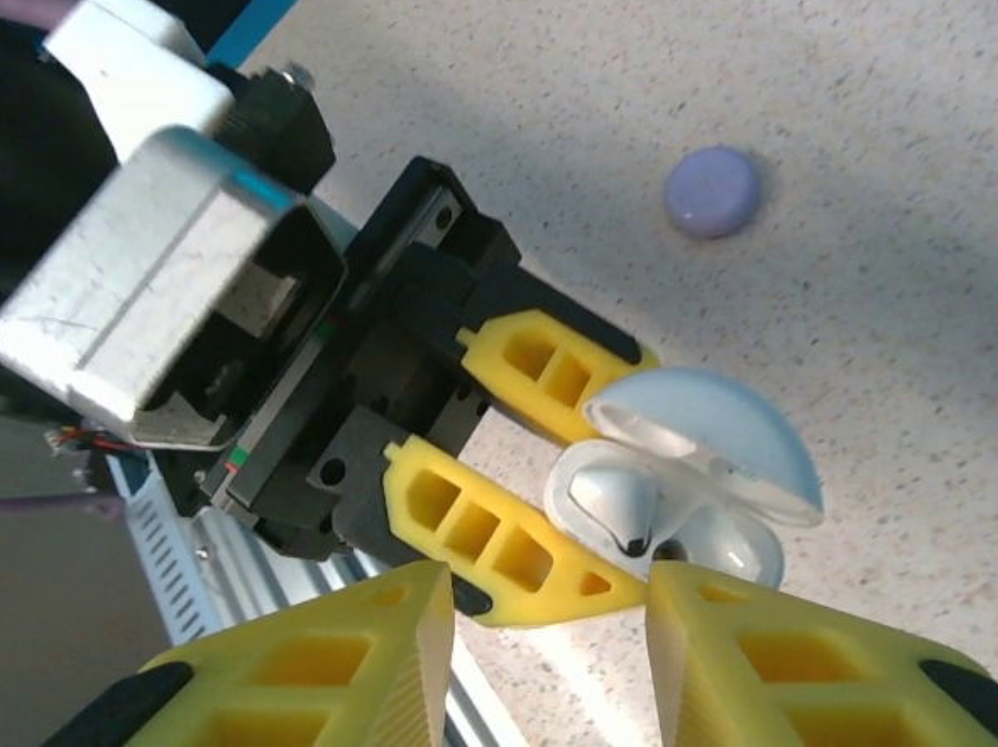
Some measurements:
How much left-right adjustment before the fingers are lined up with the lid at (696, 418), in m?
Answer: Right by 0.027 metres.
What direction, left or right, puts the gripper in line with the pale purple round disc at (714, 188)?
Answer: Right.
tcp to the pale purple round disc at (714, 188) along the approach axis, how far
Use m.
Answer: 0.276 metres.
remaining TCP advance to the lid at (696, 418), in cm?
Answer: 3.3 centimetres.
